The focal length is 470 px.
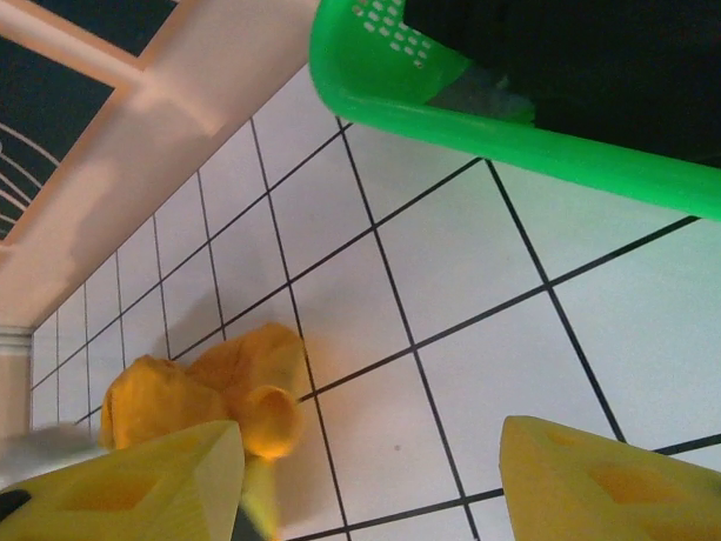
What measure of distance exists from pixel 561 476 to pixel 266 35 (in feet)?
1.517

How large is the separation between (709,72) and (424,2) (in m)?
0.187

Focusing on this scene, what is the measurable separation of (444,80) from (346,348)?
21.1 centimetres

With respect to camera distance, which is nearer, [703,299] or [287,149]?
[703,299]

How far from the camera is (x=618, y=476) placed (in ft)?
0.229

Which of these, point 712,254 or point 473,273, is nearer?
point 712,254

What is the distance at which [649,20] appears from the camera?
0.187 meters

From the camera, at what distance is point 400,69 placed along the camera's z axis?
325mm

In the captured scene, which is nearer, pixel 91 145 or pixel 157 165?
pixel 91 145

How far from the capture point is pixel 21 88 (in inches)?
16.63

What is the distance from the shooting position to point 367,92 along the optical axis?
0.923ft

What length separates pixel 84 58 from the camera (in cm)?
41.2

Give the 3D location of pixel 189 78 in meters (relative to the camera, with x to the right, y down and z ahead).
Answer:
(-0.169, -0.190, 0.457)

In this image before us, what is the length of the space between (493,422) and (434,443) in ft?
0.145

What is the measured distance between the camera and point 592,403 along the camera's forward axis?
9.82 inches

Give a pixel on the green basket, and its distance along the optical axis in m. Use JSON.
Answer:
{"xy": [352, 87], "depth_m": 0.275}

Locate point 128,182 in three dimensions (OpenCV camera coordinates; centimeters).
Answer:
(-28.0, -10.6, 55.9)

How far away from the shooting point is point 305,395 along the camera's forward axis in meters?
0.379
